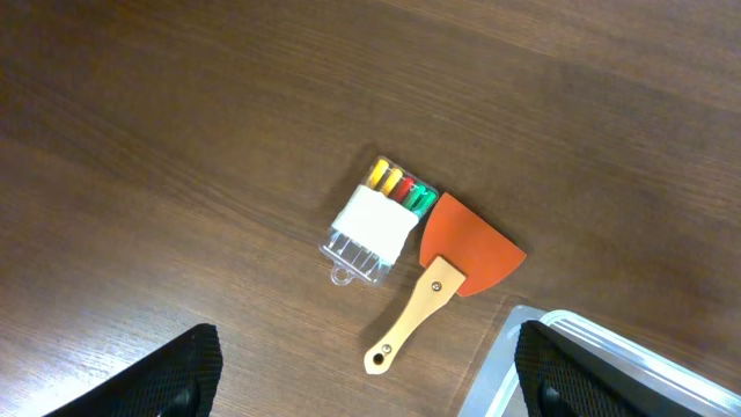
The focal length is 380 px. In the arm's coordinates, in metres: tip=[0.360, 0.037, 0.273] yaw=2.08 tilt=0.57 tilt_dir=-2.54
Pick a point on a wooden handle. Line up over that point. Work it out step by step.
Wooden handle: at (441, 279)
Going straight down, the gripper lands at: (387, 275)
Offset right in the image ≈ 0.053 m
Offset up in the image ≈ -0.004 m
Image right, in the arm's axes = (cos(yaw), sin(yaw)) = (cos(2.08), sin(2.08)) = (-0.487, 0.873)
Image up, in the arm's axes = (-sin(yaw), cos(yaw)) = (-0.873, -0.487)
Move = offset right × image right + offset up × image up = 0.053 × (-0.487, 0.873) + (-0.004) × (-0.873, -0.487) = (-0.022, 0.048) m
New position = tip + move = (0.360, 0.037) + (-0.022, 0.048) = (0.338, 0.085) m
Length of the move = √((-0.022)² + 0.048²) = 0.053 m
Lined up to begin with (within 0.02 m)? 0.053 ≥ 0.02, so no
